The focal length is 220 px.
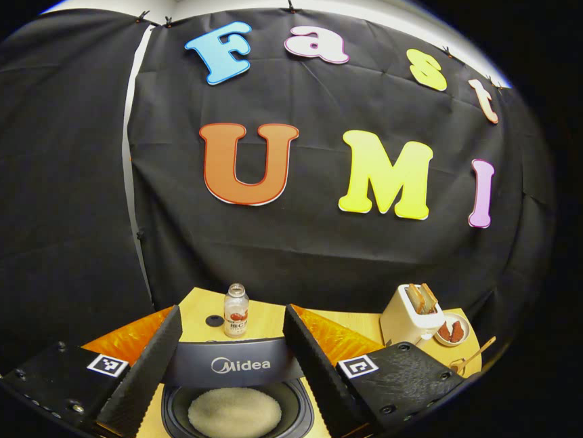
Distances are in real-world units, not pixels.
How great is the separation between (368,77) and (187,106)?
0.637 metres

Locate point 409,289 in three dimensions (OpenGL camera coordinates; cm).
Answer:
(34.3, -21.4, -51.4)

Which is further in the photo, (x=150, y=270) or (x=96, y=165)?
(x=150, y=270)

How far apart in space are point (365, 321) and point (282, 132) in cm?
71.1

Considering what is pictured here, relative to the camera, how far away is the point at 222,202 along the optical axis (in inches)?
25.87

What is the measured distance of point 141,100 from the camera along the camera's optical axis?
0.533 meters

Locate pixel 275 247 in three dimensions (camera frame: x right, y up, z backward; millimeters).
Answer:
(-50, -101, -678)

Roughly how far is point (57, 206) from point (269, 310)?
75.7cm

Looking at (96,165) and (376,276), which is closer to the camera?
(96,165)

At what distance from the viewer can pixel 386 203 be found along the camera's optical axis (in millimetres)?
654

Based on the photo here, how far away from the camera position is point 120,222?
0.592 meters

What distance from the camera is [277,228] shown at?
67.2cm

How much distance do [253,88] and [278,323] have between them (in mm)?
826

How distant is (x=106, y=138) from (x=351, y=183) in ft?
2.677

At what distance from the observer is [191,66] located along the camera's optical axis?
0.534m

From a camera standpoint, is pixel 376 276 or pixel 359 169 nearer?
pixel 359 169

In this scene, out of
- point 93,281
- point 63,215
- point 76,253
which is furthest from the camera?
point 93,281

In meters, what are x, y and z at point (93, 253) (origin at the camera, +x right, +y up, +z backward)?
(-0.644, -0.134, -0.485)

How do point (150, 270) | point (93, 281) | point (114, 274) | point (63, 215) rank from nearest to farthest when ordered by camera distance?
point (63, 215), point (93, 281), point (114, 274), point (150, 270)

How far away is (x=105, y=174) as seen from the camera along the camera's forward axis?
500 mm

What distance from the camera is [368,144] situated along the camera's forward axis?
62.1cm

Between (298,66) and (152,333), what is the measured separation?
32.27 inches

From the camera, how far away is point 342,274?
701 mm
